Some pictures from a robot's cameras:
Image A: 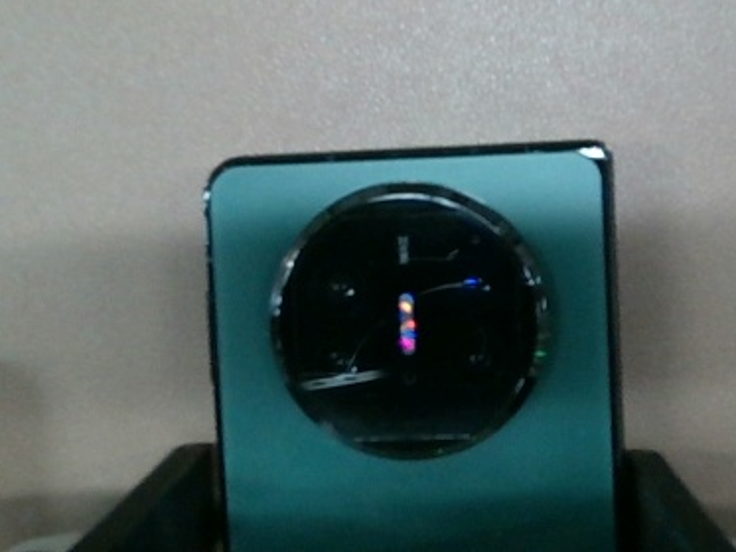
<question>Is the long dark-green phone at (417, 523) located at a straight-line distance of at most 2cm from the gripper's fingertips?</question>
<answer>Nope</answer>
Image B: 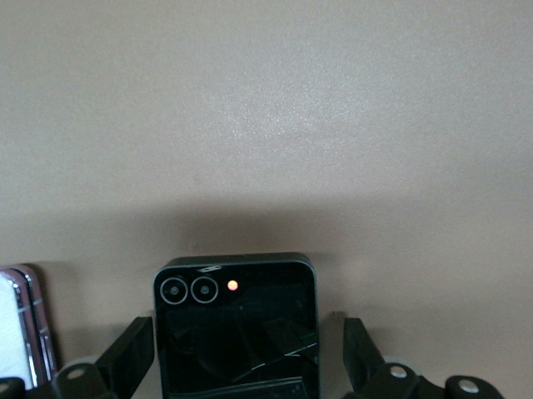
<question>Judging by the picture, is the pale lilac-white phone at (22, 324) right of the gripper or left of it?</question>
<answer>Left</answer>
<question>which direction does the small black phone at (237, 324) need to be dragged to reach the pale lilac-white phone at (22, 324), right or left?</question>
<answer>Left</answer>
